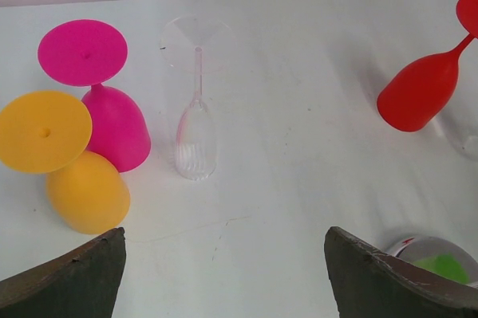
How far past the fingertips, in the pointing direction, is the stem seen at (198, 49)?
[A] 8.1cm
[B] 5.4cm
[C] 12.0cm
[D] 17.8cm

D

The stem seen at (198, 49) sideways from the fingers: how far?
[A] right 2.1cm
[B] left 2.1cm

B

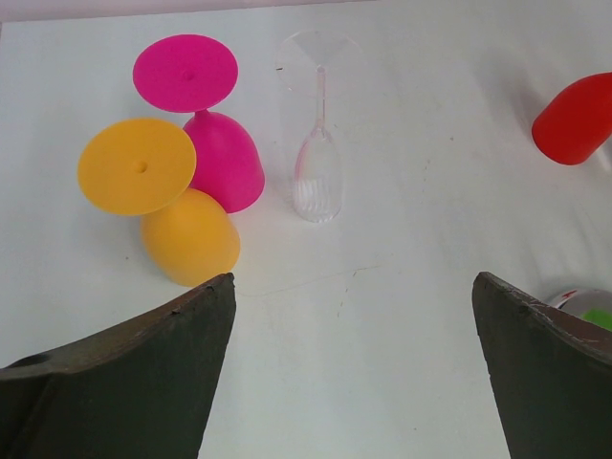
How far past the fingertips, in the pointing direction, is the stem seen at (321, 69)?
[A] 37.0cm
[B] 17.9cm
[C] 25.7cm

B

The stem seen at (321, 69) sideways from the fingers: how far?
[A] left 2.2cm
[B] right 2.2cm

A

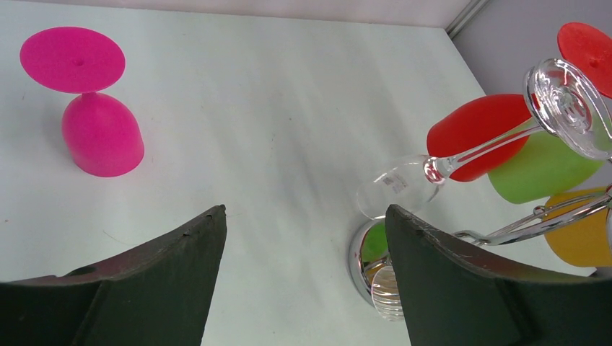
How far past the fingertips, in the pointing direction, is the stem seen at (449, 163)?
[A] 14.5cm
[B] 6.7cm

A

The stem seen at (449, 163) sideways from the fingers: how far?
[A] left 15.7cm
[B] right 15.7cm

B

